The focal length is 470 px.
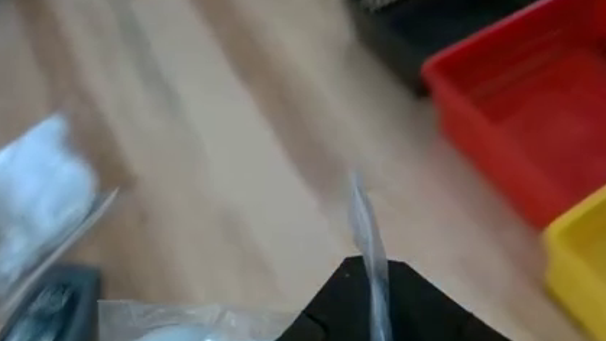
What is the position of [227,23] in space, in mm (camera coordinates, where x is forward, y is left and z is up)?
(385, 59, 116)

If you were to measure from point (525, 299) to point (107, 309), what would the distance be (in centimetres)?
22.9

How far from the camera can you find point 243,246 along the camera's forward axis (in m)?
0.278

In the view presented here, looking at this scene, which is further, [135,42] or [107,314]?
[135,42]

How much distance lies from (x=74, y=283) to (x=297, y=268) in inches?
4.67

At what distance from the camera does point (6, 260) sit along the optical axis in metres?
0.277

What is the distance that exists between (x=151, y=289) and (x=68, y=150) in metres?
0.108

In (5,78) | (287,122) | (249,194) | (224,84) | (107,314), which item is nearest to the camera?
(107,314)

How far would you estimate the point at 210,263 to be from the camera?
0.274 m

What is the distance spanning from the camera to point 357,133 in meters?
0.312

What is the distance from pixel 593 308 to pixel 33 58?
42.0 centimetres

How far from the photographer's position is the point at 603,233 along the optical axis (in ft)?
0.801

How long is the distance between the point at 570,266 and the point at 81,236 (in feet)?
0.888

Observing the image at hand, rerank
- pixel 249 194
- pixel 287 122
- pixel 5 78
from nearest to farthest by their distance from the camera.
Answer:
pixel 249 194 < pixel 287 122 < pixel 5 78

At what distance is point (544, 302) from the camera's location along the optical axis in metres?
0.238

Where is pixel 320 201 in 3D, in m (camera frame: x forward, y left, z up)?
(0.288, -0.011, -0.019)

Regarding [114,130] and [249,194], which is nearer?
[249,194]

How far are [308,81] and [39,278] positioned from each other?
8.36 inches

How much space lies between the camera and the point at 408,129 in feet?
1.013

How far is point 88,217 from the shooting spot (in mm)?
302

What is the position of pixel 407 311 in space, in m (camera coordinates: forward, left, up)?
(0.075, -0.017, -0.023)

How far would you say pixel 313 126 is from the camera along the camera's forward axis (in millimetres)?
320

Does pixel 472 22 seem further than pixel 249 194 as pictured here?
Yes
